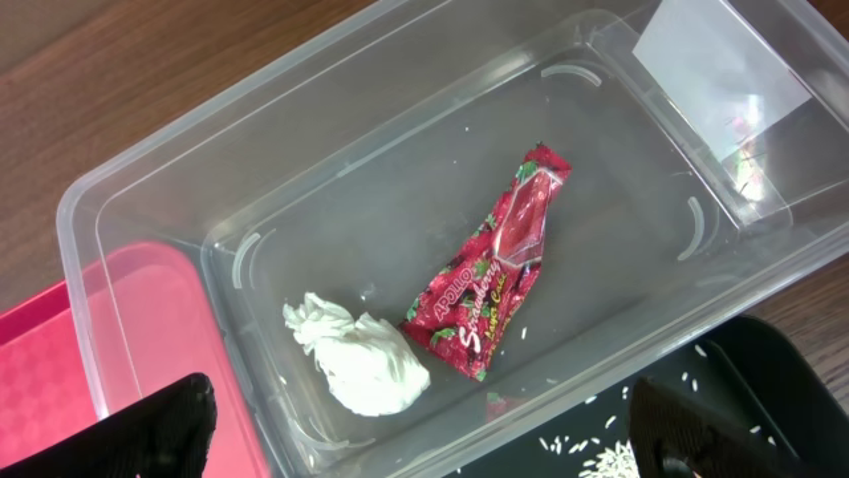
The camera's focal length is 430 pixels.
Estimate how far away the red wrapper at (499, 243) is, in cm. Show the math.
Real size ≈ 13.4 cm
Edges: (440, 356), (550, 149)
Size in the image = √((550 − 440)² + (356 − 149)²) = 234 px
Distance from the camera = focal length × real size ÷ size in the image = 430 × 13.4 ÷ 234 = 24.6 cm
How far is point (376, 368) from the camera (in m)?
0.213
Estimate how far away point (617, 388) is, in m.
0.233
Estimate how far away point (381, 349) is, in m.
0.216
